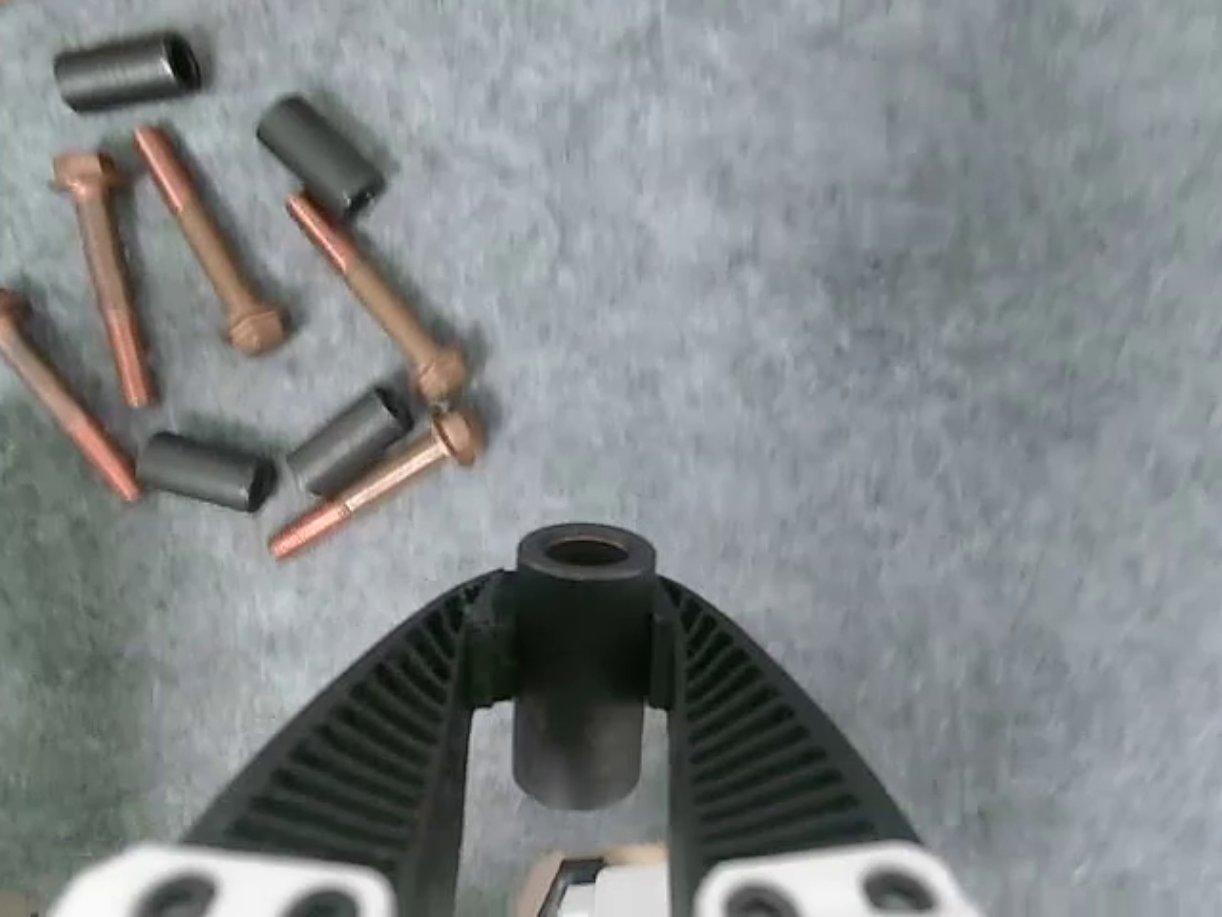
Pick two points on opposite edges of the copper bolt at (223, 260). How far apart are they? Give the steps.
Actual span ≈ 7.3 cm
Opposite edges: (160, 129), (266, 351)
Span in the image = sqrt((266 - 160)^2 + (351 - 129)^2) = 246 px
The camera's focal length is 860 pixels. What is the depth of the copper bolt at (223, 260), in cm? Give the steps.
Depth = focal length * actual span / span in the image = 860 * 7.3 / 246 = 25.5 cm
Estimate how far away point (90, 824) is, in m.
0.278
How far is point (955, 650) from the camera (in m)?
0.264
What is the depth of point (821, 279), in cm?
25.6
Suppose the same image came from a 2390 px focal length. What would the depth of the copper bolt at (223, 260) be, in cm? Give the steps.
Depth = focal length * actual span / span in the image = 2390 * 7.3 / 246 = 70.9 cm
